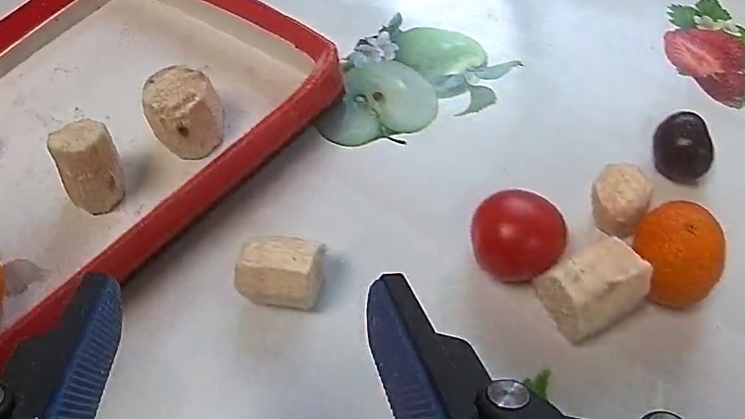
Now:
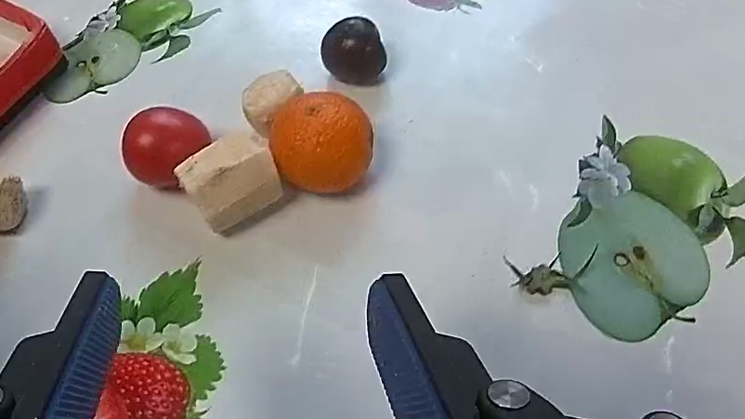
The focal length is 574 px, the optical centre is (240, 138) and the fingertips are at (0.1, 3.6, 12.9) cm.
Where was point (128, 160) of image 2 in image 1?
[480, 250]
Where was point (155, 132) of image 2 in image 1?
[516, 223]
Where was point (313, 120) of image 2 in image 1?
[694, 240]
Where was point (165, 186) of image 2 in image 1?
[513, 280]
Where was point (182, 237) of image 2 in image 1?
[527, 340]
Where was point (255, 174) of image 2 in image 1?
[636, 290]
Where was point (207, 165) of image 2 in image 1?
[596, 278]
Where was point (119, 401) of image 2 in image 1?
out of view
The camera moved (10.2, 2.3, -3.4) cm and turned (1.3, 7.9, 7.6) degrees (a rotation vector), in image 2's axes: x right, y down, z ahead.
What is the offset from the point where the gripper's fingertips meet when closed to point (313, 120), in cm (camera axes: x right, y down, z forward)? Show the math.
Match in image 1: (694, 240)
Lens distortion: too large to triangulate
Estimated depth ≈ 19.1 cm
Right of the camera = (x - centre x) · depth / focal length = (313 - 240) · 19.1 / 574 = 2.4 cm
Down from the camera = (y - centre y) · depth / focal length = (120 - 138) · 19.1 / 574 = -0.6 cm
Offset = (right, down, depth) - fingertips = (2.4, -0.6, 19.1) - (0.1, 3.6, 12.9) = (2.3, -4.2, 6.2) cm
If I closed now, would that point be between the fingertips? no
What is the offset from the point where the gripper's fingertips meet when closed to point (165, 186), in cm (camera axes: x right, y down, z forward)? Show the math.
Match in image 1: (513, 280)
Lens distortion: too large to triangulate
Estimated depth ≈ 21.8 cm
Right of the camera = (x - centre x) · depth / focal length = (165 - 240) · 21.8 / 574 = -2.8 cm
Down from the camera = (y - centre y) · depth / focal length = (186 - 138) · 21.8 / 574 = 1.8 cm
Offset = (right, down, depth) - fingertips = (-2.8, 1.8, 21.8) - (0.1, 3.6, 12.9) = (-2.9, -1.8, 8.9) cm
If I closed now, would that point be between the fingertips? no
